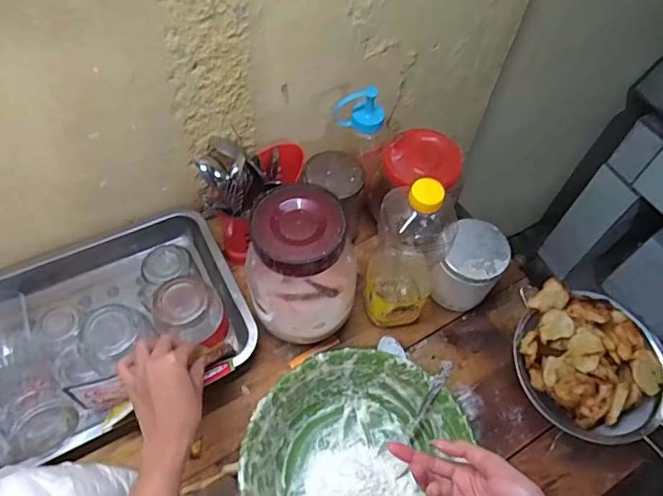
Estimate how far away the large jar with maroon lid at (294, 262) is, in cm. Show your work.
Endpoints: (300, 182), (300, 344)
Physical size: about 18.9 cm
Size in the image = 344 - 182 = 162 px
Focal length: about 490 px
Distance from the camera = focal length * physical size / size in the image = 490 * 18.9 / 162 = 57.2 cm
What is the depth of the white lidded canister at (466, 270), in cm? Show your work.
Endpoints: (492, 224), (448, 309)
Physical size: about 12.9 cm
Size in the image = sqrt((492 - 448)^2 + (309 - 224)^2) = 96 px
Distance from the camera = focal length * physical size / size in the image = 490 * 12.9 / 96 = 65.8 cm
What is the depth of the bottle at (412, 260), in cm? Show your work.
Endpoints: (428, 177), (394, 326)
Physical size: about 17.8 cm
Size in the image = sqrt((428 - 394)^2 + (326 - 177)^2) = 153 px
Distance from the camera = focal length * physical size / size in the image = 490 * 17.8 / 153 = 57.0 cm
